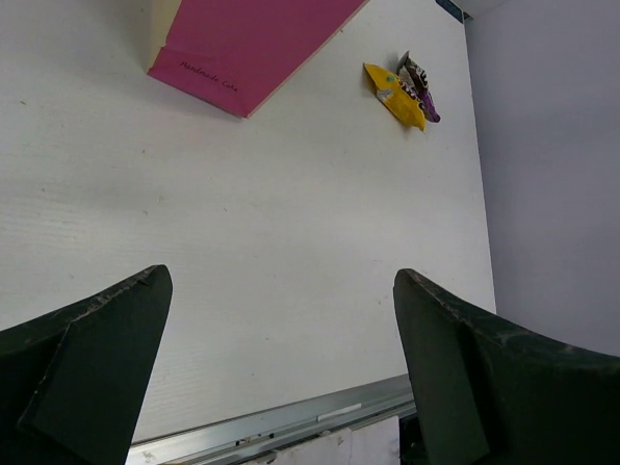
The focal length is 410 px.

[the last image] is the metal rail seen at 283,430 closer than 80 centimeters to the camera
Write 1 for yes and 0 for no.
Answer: 1
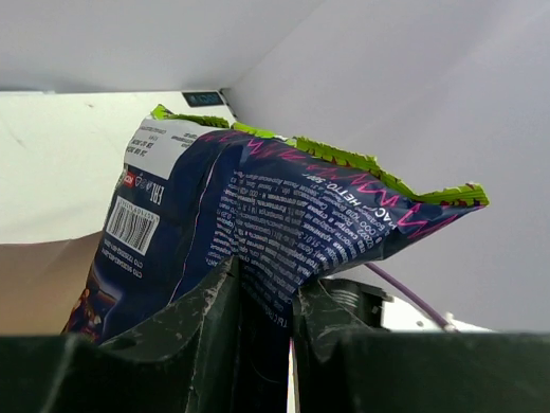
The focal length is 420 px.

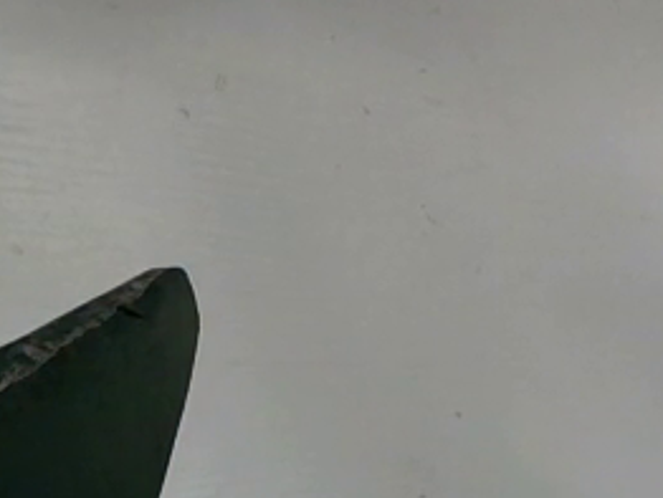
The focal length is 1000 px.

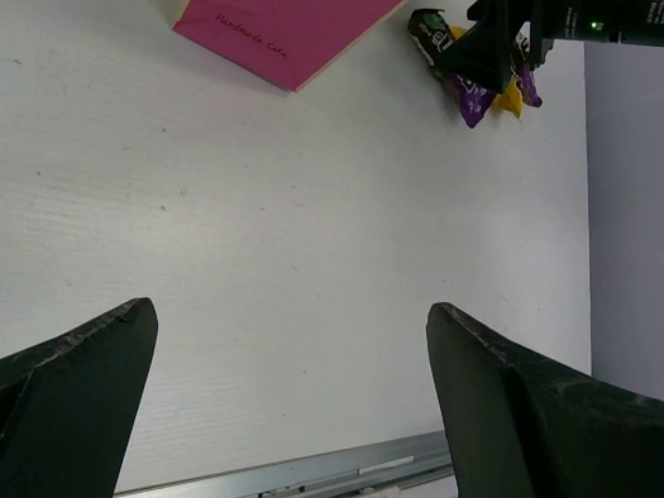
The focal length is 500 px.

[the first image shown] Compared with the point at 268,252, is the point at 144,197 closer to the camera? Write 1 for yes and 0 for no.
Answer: 1
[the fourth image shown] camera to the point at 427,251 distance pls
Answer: about 52.0 centimeters
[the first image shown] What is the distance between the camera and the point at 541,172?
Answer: about 78.3 centimeters
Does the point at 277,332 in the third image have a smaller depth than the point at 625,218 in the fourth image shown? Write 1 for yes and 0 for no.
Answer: 1
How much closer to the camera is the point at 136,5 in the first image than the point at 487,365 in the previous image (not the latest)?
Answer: 8.0 centimeters
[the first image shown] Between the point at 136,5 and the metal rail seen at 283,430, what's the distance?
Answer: about 44.3 centimeters
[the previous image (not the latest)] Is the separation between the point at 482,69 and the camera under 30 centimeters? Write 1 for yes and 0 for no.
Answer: 0
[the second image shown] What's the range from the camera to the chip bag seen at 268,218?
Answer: about 12.7 centimeters
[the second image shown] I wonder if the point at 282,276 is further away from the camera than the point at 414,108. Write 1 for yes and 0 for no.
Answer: 0
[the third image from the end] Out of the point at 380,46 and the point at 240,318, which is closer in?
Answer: the point at 240,318
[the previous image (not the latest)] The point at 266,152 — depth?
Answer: about 40.6 centimeters
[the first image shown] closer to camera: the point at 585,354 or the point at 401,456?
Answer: the point at 585,354
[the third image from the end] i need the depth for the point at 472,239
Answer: about 75.7 centimeters
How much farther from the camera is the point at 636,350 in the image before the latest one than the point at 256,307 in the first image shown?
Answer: 8.0 centimeters
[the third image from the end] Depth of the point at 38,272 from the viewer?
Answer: about 44.0 centimeters
